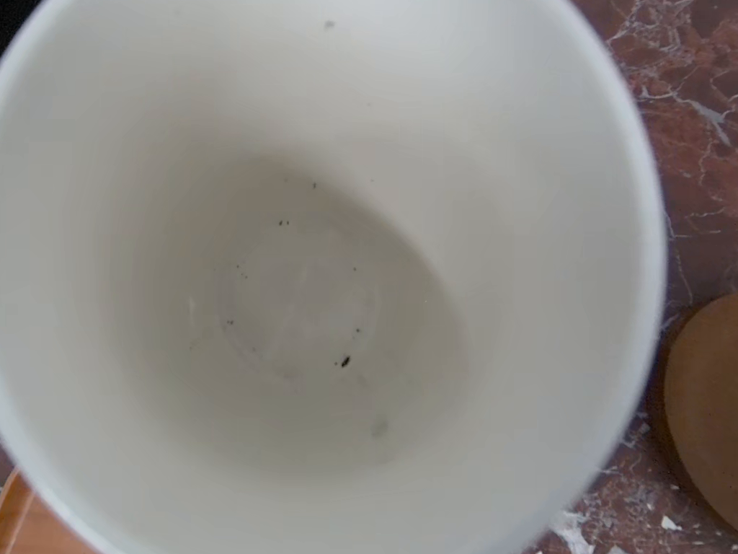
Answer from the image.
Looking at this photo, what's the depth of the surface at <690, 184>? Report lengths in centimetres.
29.0 centimetres.
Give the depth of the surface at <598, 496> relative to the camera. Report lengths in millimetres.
256 millimetres.
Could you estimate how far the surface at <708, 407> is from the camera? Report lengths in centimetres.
26.1 centimetres.
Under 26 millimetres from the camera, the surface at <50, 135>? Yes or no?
No.
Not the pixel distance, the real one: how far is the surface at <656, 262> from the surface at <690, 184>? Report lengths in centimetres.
26.9 centimetres.
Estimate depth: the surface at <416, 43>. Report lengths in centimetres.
7.5 centimetres.
